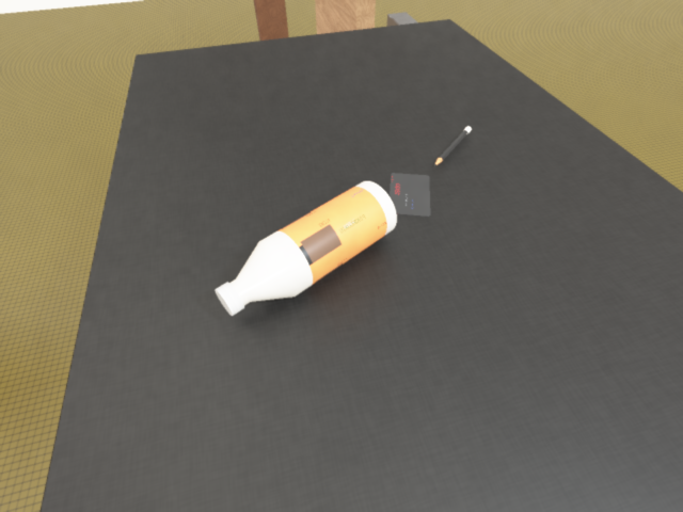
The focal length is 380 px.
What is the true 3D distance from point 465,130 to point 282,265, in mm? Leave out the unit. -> 409
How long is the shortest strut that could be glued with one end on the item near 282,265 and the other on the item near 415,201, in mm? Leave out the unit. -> 32
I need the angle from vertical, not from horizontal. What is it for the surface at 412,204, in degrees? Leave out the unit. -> 90
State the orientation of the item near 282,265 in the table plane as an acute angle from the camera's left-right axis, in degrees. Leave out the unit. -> 41
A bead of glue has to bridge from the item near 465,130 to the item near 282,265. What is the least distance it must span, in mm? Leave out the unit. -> 149
